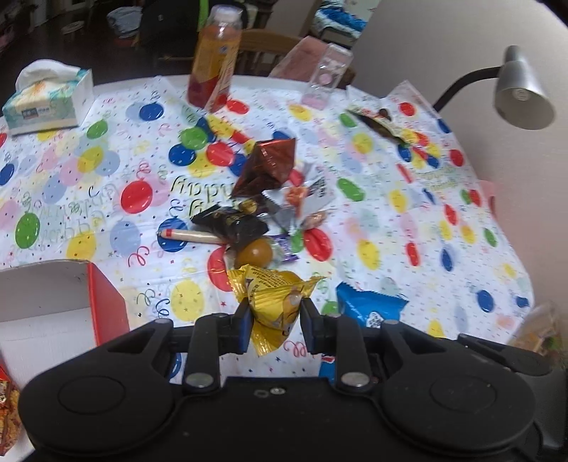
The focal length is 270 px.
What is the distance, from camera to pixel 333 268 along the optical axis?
33.2cm

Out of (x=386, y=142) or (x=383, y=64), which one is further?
(x=383, y=64)

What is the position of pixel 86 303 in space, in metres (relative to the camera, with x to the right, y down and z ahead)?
(-0.192, 0.062, 0.208)

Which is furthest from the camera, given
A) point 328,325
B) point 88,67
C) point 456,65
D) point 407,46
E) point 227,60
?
point 88,67

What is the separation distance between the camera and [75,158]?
0.281 m

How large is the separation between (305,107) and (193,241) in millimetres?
367

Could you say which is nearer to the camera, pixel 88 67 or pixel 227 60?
pixel 227 60

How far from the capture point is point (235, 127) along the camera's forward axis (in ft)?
1.305

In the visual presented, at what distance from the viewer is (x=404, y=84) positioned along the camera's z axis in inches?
21.15

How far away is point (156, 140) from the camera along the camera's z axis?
1.106 ft

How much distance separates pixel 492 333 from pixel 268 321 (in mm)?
486

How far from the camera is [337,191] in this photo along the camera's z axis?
0.400 m

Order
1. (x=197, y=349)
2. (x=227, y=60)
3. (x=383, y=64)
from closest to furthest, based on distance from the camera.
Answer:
1. (x=197, y=349)
2. (x=227, y=60)
3. (x=383, y=64)

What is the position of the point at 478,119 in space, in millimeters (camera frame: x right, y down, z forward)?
(594, -363, 559)

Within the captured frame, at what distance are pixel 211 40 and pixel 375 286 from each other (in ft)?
1.365

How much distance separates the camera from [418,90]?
0.713 metres

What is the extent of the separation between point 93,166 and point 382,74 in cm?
100.9

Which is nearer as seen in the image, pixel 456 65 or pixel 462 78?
pixel 462 78

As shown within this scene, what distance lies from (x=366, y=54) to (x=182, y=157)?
3.209ft

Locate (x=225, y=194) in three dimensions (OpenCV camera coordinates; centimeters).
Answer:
(-6.9, -6.2, 33.6)

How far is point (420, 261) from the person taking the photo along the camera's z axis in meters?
0.395

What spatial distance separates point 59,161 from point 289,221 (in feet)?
1.136

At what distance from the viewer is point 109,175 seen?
29.1 centimetres
